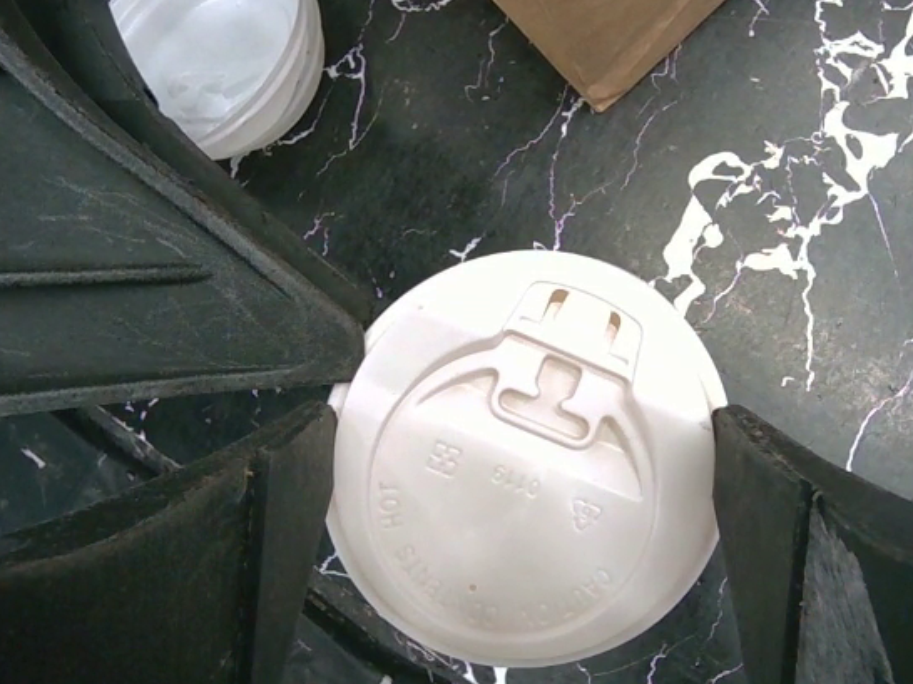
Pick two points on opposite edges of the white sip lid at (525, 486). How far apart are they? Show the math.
True span ≈ 8.5 cm
Opposite edges: (520, 666), (532, 252)
Apparent span = √((532 - 520)² + (666 - 252)²) = 414 px
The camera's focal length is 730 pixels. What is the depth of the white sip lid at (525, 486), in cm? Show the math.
Distance from the camera = focal length · true span / apparent span = 730 · 8.5 / 414 = 15.0 cm
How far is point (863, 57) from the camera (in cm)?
26.1
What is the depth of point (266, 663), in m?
0.11
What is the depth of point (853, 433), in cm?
25.5
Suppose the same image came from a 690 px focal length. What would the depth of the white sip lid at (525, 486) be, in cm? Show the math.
Distance from the camera = focal length · true span / apparent span = 690 · 8.5 / 414 = 14.2 cm
